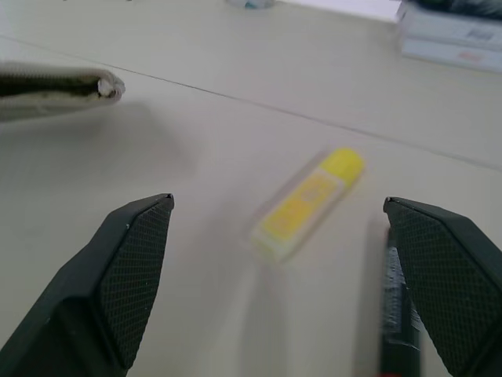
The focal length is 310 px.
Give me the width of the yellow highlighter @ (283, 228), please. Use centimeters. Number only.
2.5
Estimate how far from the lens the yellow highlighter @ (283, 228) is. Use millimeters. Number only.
179
